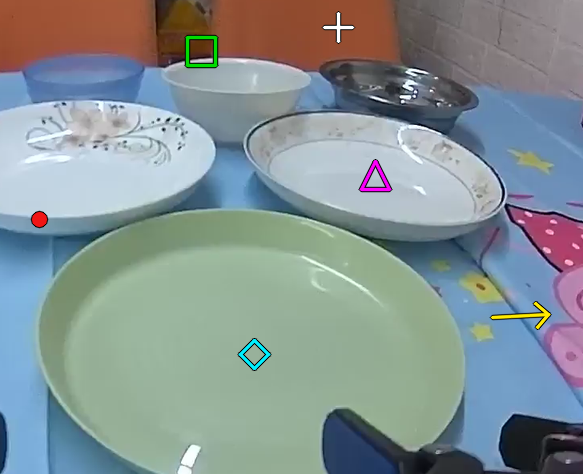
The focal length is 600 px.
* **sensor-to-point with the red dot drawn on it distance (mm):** 275
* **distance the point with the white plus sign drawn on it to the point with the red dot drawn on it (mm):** 933
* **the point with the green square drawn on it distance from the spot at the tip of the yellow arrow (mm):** 1194
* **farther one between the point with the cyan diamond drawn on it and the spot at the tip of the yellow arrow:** spot at the tip of the yellow arrow
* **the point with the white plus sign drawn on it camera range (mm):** 1093
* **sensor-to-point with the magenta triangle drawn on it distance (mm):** 432
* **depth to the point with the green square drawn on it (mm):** 1348
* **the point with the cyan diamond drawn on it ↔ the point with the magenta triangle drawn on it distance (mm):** 215
